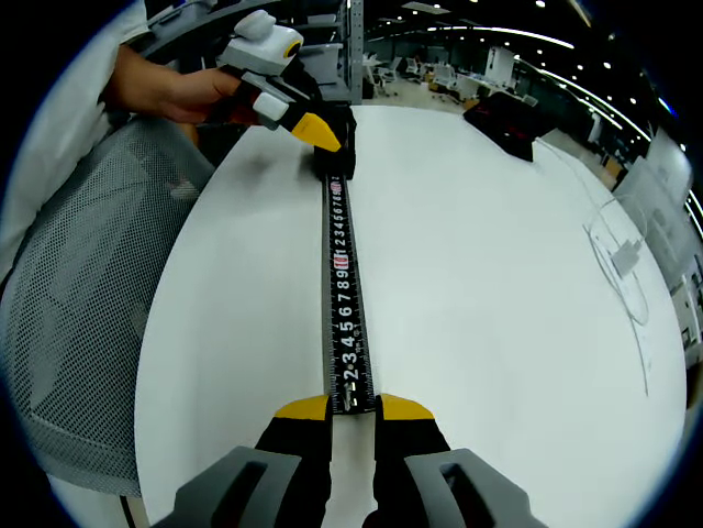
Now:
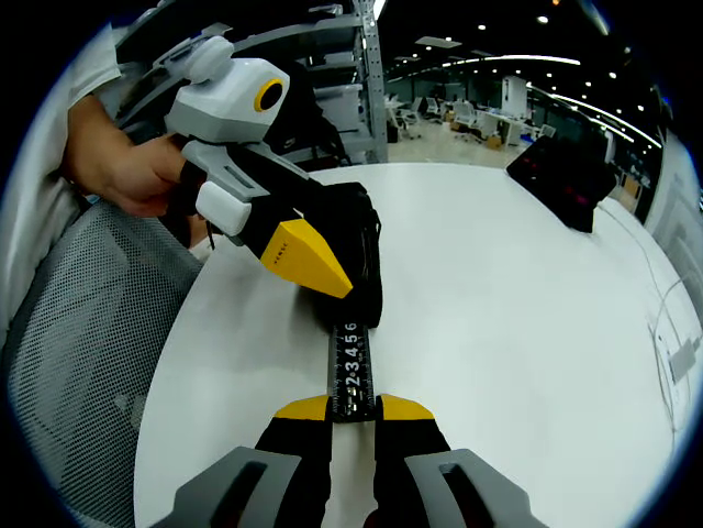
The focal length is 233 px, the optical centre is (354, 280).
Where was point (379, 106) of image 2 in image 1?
[357, 62]
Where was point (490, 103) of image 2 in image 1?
[473, 69]
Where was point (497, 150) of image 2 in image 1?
hidden
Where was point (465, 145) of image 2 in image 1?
[441, 105]
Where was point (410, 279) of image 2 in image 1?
[375, 163]
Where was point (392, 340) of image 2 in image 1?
[364, 187]
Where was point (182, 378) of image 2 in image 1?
[211, 227]
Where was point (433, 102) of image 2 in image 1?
[413, 63]
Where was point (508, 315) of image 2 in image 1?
[443, 183]
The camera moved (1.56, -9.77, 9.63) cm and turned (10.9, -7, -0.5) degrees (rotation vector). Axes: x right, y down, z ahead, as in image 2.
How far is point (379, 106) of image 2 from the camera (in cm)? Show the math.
Match in image 1: (357, 62)
Lens distortion: too large to triangulate
Depth by eye ≈ 66.6 cm
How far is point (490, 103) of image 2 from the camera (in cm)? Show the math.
Match in image 1: (473, 69)
Lens distortion: too large to triangulate
Depth by eye ≈ 350.2 cm
